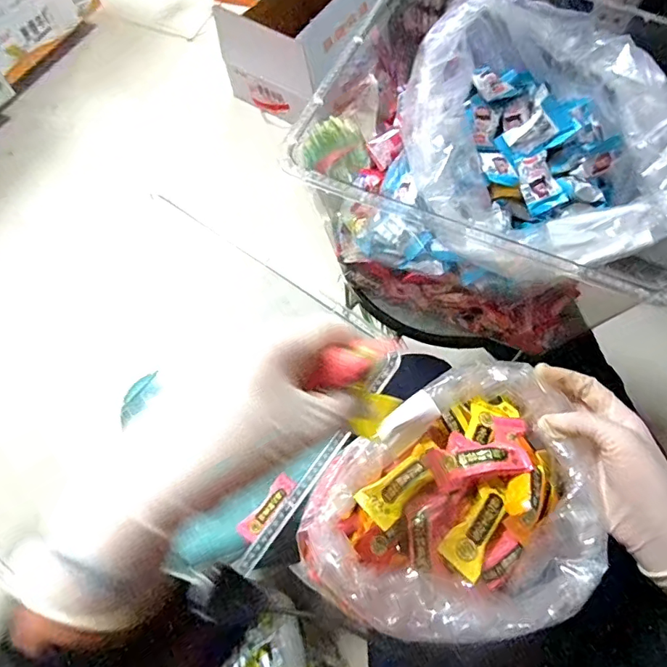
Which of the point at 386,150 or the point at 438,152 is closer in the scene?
the point at 438,152

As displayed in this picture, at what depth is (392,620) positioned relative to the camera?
12.55 inches

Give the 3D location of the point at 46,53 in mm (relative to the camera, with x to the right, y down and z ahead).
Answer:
(-640, -642, 1188)

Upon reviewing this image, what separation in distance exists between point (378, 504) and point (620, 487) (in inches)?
6.68

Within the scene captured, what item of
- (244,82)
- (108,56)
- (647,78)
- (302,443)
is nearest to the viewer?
(302,443)

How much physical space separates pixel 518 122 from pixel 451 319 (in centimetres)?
19.3

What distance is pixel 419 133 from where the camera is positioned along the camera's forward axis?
0.36 m

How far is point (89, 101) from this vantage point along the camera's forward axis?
1.24 m

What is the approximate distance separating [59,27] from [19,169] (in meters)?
0.34

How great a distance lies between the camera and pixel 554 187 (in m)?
0.36

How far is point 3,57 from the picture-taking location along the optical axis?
1.12 m

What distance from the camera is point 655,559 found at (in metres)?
0.30

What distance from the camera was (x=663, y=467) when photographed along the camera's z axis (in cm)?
30.3

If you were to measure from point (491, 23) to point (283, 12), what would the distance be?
106.8 centimetres

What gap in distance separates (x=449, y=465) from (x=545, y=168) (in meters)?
0.24

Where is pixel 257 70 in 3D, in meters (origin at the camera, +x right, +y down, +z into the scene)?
(-0.154, -0.570, 1.064)

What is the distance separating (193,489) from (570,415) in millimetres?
272

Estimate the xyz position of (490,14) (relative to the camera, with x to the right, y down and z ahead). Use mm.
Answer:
(117, -234, 337)

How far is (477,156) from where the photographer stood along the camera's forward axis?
37.6cm

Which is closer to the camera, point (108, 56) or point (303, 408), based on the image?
point (303, 408)

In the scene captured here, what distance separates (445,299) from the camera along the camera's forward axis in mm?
453

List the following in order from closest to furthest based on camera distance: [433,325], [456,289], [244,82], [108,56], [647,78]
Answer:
1. [647,78]
2. [456,289]
3. [433,325]
4. [244,82]
5. [108,56]

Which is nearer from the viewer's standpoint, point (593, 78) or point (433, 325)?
point (593, 78)
